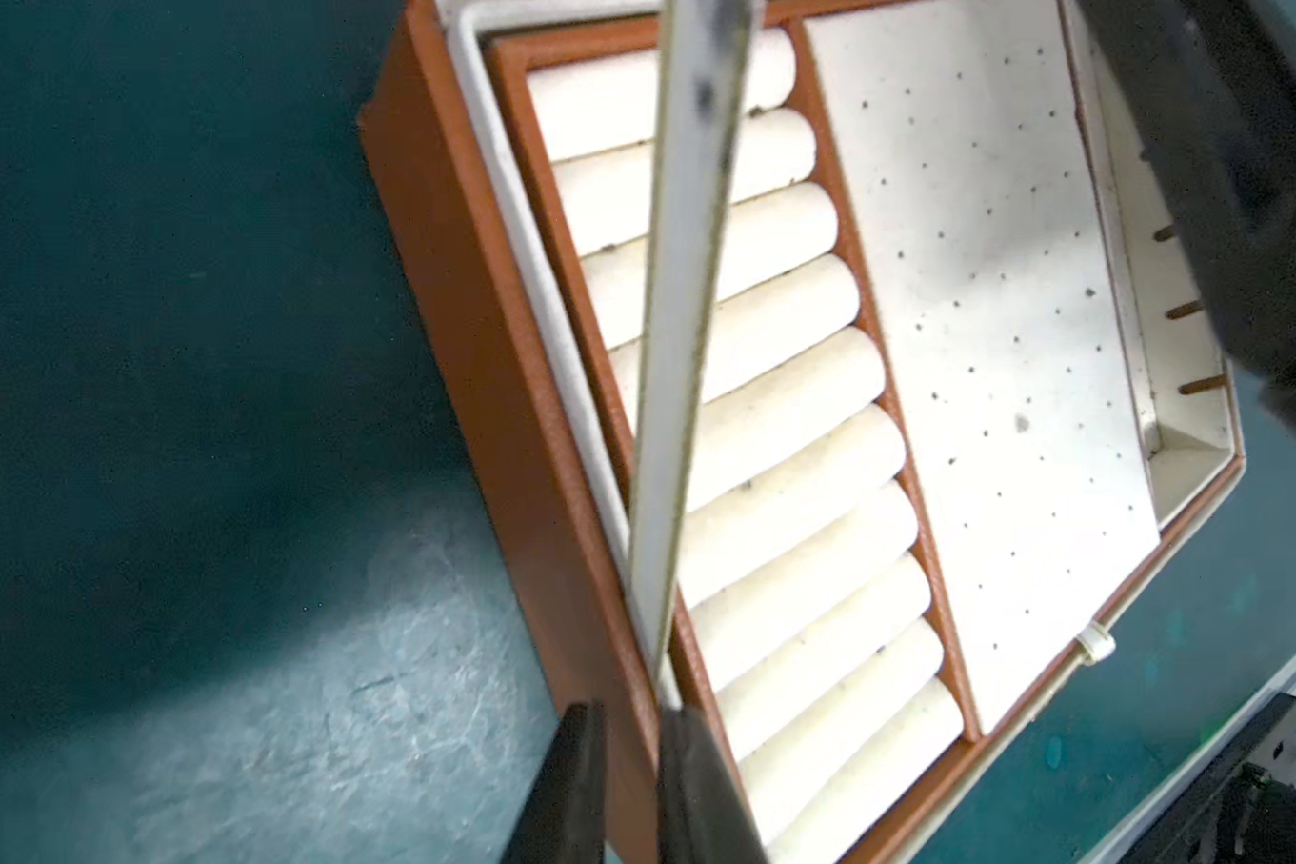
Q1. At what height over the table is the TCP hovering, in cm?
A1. 6.4 cm

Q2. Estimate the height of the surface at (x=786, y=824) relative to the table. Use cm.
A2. 5.8 cm

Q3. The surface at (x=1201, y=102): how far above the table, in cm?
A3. 10.6 cm

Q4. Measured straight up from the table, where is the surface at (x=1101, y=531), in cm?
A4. 5.8 cm

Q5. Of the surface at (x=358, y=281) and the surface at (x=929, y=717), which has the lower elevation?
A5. the surface at (x=358, y=281)

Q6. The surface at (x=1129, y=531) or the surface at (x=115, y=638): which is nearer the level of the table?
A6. the surface at (x=115, y=638)

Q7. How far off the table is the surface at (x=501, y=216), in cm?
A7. 5.8 cm

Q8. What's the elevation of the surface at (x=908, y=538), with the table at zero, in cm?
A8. 5.8 cm

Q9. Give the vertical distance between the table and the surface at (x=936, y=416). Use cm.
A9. 5.8 cm

